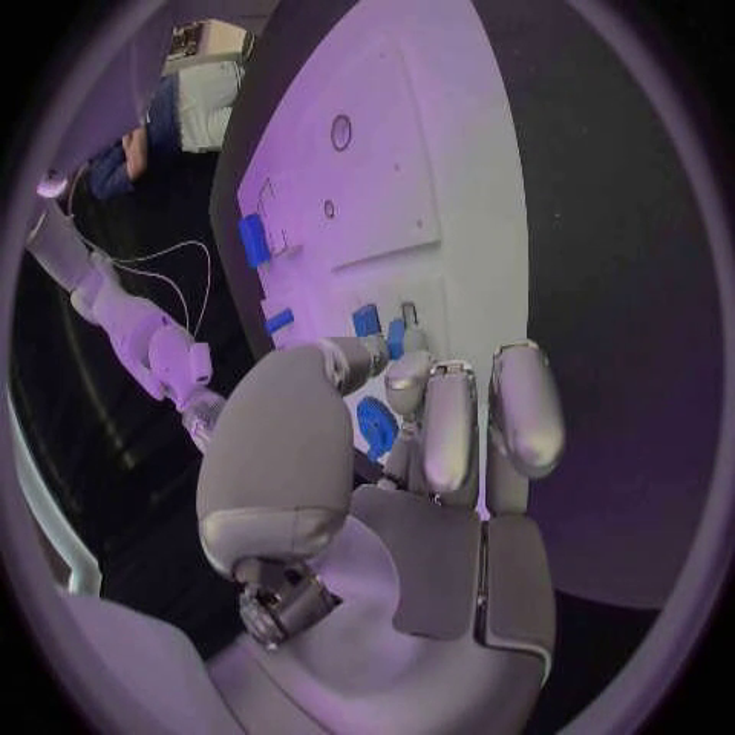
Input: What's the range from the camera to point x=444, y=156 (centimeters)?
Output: 8.8 cm
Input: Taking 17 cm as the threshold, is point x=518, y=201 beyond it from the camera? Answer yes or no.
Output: no
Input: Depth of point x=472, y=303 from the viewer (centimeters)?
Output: 11.6 cm
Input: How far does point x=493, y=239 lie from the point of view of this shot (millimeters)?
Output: 92 mm
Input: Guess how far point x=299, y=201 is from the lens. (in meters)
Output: 0.171 m
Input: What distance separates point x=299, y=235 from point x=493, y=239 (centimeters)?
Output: 18.1 cm
